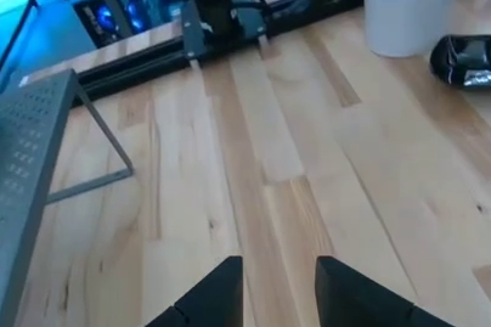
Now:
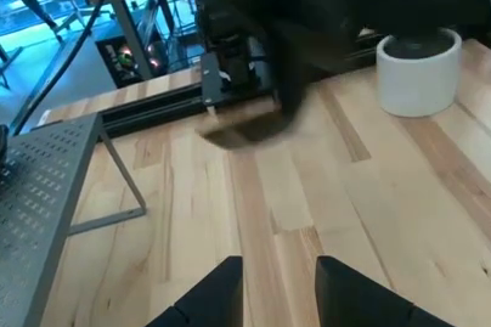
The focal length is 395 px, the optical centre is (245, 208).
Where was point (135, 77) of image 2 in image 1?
[117, 39]
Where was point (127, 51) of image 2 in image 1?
[106, 13]
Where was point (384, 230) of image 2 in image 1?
[376, 174]
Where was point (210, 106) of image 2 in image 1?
[193, 60]
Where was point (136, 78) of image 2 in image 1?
[117, 39]
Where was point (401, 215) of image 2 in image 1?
[393, 158]
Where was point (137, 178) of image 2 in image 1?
[122, 138]
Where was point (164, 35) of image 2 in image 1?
out of view
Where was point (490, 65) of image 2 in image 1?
out of view
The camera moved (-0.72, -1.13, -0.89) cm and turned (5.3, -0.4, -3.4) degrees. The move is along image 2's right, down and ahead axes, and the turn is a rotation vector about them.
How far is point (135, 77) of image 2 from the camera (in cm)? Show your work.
In image 1: (117, 39)
Lens distortion: small
Without the rotation = (117, 39) rotated by (-5.3, 0.4, 3.4) degrees = (133, 74)
Disparity in y = 74 - 77 = -3 px, too small to triangulate
Depth by eye ≈ 241.8 cm
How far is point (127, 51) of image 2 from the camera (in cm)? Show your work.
In image 1: (106, 13)
Lens distortion: small
Without the rotation = (106, 13) rotated by (-5.3, 0.4, 3.4) degrees = (125, 50)
Disparity in x = 125 - 127 = -2 px, too small to triangulate
Depth by eye ≈ 239.1 cm
